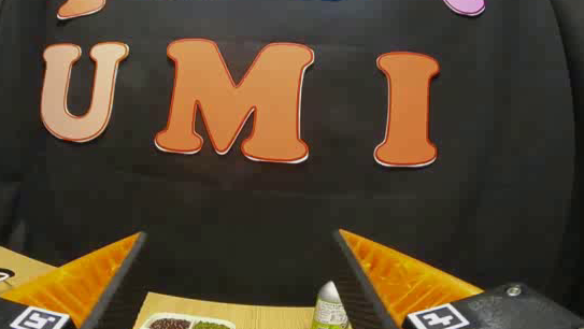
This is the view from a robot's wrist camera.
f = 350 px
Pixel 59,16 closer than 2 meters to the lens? Yes.
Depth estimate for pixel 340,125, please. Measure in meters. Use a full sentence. Pixel 340,125 sits 0.807 meters from the camera.
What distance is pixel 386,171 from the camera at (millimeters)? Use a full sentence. Pixel 386,171 is at a depth of 802 millimeters.
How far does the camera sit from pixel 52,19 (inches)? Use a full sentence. Along the camera's viewing axis, pixel 52,19 is 33.1 inches out.
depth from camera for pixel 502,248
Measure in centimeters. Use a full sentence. Pixel 502,248 sits 78.2 centimeters from the camera.
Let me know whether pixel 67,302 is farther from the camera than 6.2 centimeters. Yes.
